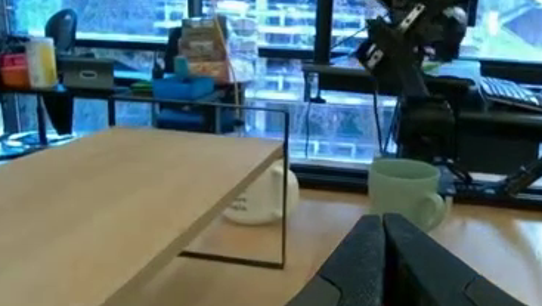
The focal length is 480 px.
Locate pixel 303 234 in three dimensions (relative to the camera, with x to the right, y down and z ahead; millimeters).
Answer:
(45, 108, 636)

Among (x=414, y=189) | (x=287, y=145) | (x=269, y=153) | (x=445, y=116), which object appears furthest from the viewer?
(x=445, y=116)

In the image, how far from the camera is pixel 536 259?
0.558 meters

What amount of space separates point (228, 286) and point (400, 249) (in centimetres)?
45.2

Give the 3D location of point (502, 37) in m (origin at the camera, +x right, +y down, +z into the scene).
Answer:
(1.578, -0.786, 3.066)

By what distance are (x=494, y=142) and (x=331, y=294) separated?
3.977 ft

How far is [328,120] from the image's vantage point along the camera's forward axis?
10.077 feet

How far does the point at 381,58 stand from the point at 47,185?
390 mm

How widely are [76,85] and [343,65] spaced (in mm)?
1426

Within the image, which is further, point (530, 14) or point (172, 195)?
point (530, 14)

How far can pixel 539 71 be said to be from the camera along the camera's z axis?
3.041m

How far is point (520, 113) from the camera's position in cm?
115.0

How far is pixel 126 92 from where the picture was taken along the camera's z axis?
2.196m

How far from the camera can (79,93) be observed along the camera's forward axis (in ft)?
7.324

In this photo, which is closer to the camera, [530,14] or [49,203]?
[49,203]

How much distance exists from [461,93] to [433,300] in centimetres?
124.3

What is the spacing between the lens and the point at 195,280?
528 millimetres

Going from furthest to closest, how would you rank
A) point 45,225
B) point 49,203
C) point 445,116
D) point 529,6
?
point 529,6 → point 445,116 → point 49,203 → point 45,225

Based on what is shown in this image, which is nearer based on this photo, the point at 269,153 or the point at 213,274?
the point at 269,153

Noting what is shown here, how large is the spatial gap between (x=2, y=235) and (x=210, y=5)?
3.237 meters

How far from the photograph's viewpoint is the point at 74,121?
3.218 metres

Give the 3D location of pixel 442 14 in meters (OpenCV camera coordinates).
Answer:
(0.205, -0.166, 0.548)

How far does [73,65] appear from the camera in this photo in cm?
227.1
